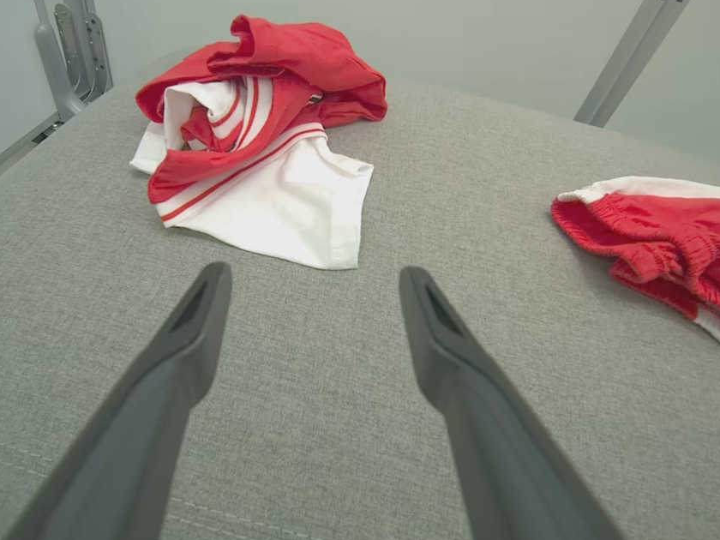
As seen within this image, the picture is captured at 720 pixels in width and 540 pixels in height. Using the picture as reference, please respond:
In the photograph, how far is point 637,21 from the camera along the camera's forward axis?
647 mm

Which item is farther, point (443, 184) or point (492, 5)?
point (492, 5)

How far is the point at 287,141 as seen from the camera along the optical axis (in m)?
0.294

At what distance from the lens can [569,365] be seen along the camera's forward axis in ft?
0.791

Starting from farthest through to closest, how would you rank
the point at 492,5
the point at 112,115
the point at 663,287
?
the point at 492,5 > the point at 112,115 > the point at 663,287

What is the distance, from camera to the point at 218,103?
0.242 metres

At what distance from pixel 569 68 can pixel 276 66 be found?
618 millimetres

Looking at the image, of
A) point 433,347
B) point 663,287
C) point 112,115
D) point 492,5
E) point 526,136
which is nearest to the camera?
point 433,347

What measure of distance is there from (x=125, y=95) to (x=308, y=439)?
0.341 metres

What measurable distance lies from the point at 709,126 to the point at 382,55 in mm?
562

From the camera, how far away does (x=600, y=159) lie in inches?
15.96

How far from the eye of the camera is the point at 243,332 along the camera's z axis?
211mm

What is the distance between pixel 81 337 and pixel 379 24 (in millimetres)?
674

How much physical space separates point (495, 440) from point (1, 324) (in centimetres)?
23.6

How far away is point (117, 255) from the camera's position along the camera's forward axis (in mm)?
221

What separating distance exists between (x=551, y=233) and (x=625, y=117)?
603mm

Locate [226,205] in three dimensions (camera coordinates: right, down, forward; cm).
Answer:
(-8.2, -4.1, 25.1)

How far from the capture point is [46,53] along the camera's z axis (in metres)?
0.642

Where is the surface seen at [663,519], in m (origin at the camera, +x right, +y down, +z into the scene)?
(0.141, 0.116, 0.210)

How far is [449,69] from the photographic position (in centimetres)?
71.8

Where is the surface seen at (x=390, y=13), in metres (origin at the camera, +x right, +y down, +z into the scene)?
(0.050, -0.413, 0.664)

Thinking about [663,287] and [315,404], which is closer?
[315,404]

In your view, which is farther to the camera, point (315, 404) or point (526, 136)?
point (526, 136)
